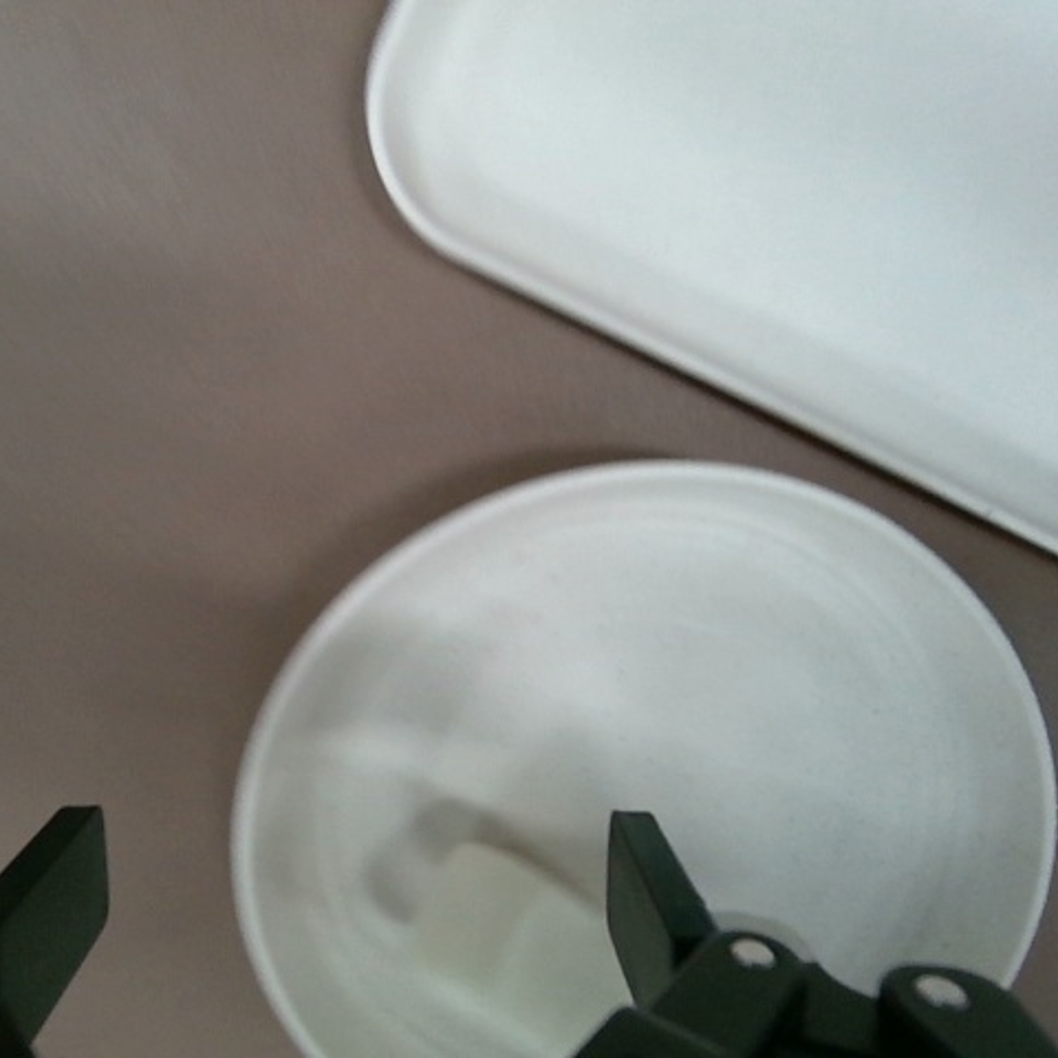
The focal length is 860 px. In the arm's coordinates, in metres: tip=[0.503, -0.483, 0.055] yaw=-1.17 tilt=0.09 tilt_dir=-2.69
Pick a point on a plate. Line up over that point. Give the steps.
Plate: at (715, 649)
Going straight down, the gripper lands at: (366, 767)
Offset right in the image ≈ 0.086 m
Offset up in the image ≈ 0.024 m
Image right, in the arm's axes = (cos(yaw), sin(yaw)) = (cos(-1.17), sin(-1.17)) = (0.390, -0.921)
Image up, in the arm's axes = (-sin(yaw), cos(yaw)) = (0.921, 0.390)
Move = offset right × image right + offset up × image up = 0.086 × (0.390, -0.921) + 0.024 × (0.921, 0.390) = (0.056, -0.070) m
Target = tip + move = (0.503, -0.483) + (0.056, -0.070) = (0.559, -0.553) m
Length of the move = √(0.056² + (-0.070)²) = 0.090 m
Lined up before the move (within 0.02 m)? 0.090 ≥ 0.02, so no
